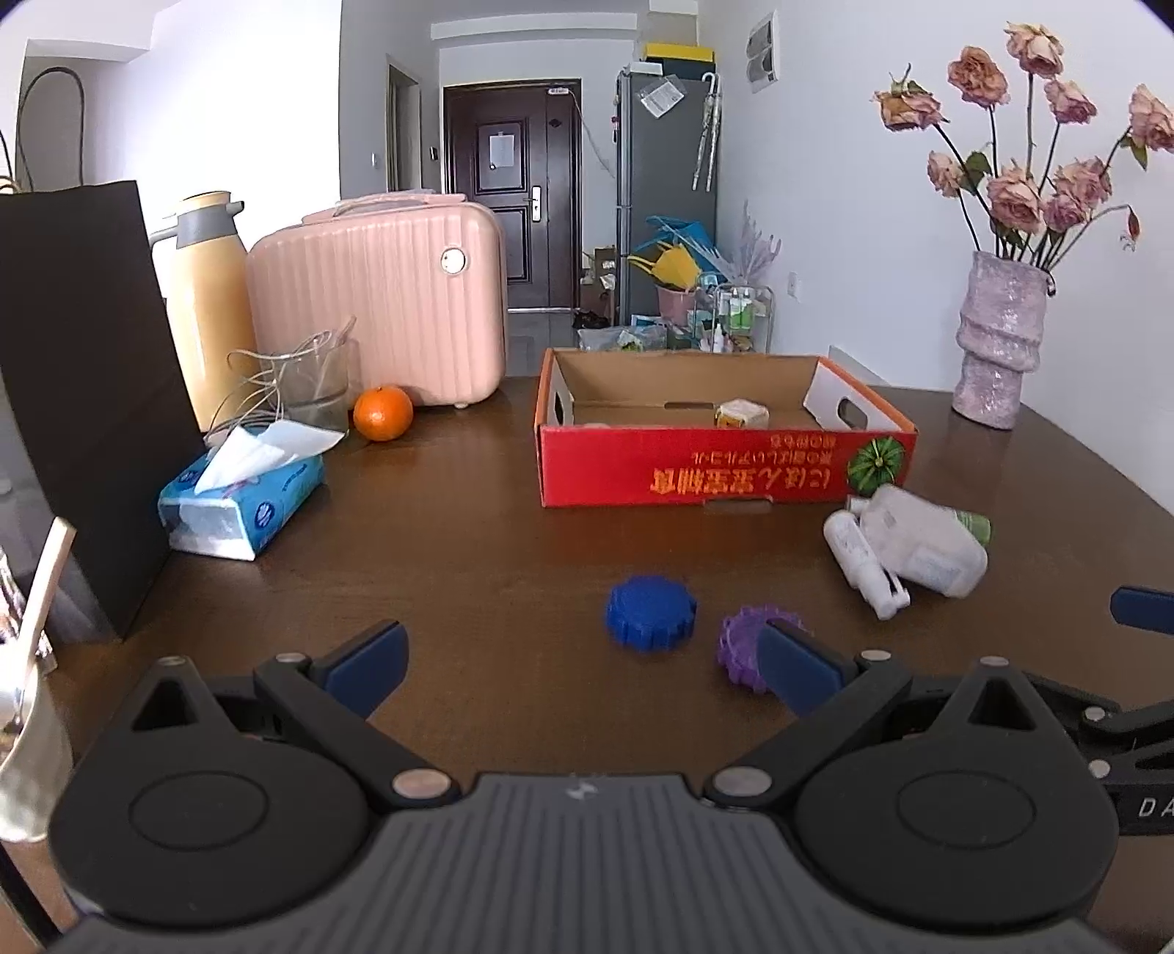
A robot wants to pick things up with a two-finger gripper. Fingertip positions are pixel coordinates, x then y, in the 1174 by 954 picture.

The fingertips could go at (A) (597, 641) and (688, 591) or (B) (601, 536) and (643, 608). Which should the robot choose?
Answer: A

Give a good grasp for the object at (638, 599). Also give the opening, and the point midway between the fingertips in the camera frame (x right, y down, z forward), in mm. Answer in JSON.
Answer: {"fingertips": [[589, 613], [711, 624]], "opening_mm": 75, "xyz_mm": [40, 78, 325]}

